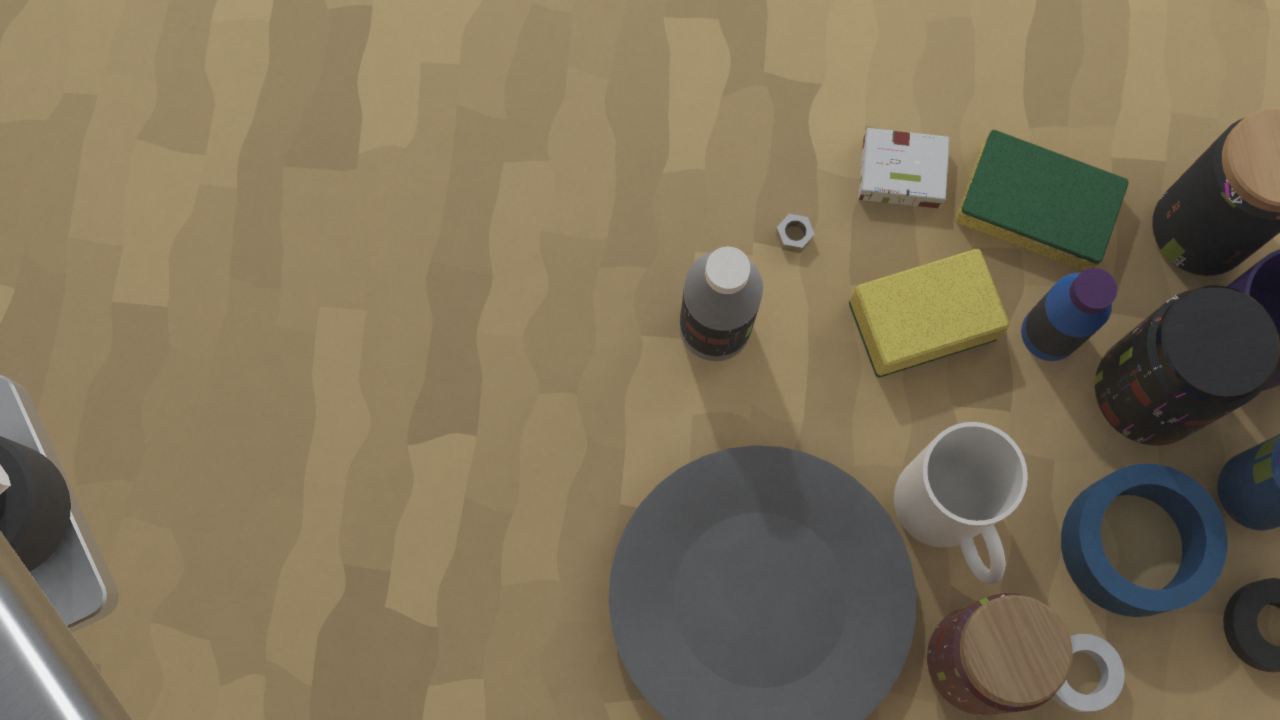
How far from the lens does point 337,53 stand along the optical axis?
1.22 metres

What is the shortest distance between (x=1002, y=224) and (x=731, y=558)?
331 millimetres

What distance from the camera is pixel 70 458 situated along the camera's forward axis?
1.14 m

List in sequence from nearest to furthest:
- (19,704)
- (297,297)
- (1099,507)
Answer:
(19,704), (1099,507), (297,297)

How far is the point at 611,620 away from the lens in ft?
3.57

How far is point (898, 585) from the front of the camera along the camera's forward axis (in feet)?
3.61

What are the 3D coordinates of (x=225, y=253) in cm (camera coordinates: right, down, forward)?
(-32.3, -8.3, 117.8)

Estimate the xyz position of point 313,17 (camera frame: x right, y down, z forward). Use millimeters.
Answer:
(-266, -279, 1230)

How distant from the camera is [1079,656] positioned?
1107mm

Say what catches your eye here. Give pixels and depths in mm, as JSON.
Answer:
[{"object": "plate", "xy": [762, 591], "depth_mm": 1112}, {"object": "jar", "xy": [1000, 655], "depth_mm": 993}]

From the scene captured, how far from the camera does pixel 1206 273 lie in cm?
117.1

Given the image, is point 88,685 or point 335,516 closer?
point 88,685

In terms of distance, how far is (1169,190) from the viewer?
1164 millimetres

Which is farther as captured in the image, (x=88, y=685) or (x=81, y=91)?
(x=81, y=91)

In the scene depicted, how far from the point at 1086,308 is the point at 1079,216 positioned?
0.13m

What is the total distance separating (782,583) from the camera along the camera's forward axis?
3.655 ft

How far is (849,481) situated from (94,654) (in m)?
0.57

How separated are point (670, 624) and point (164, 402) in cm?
41.8
